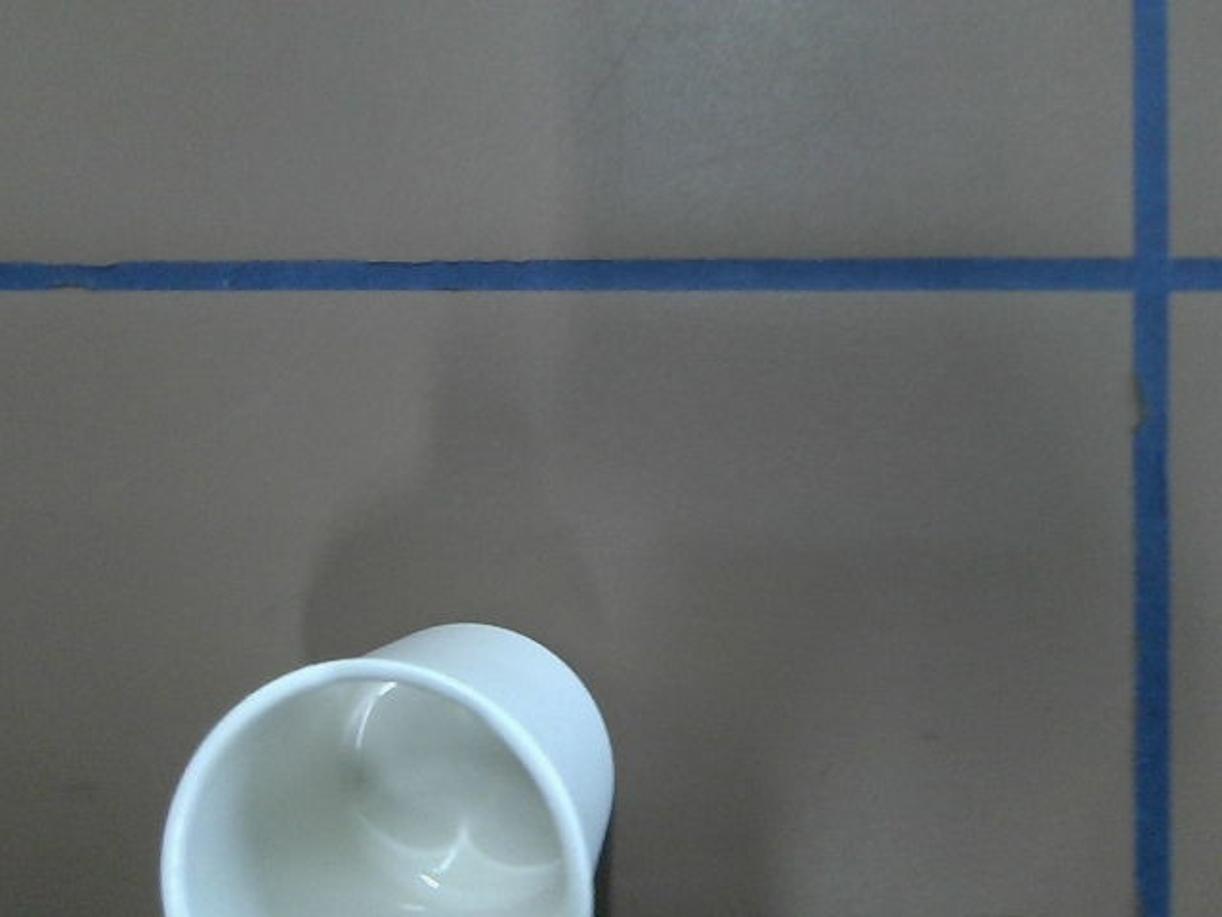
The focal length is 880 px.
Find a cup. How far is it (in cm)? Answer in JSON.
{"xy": [430, 774], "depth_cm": 27.5}
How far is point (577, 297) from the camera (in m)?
0.28
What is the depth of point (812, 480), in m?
0.27
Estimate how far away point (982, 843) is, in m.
0.26
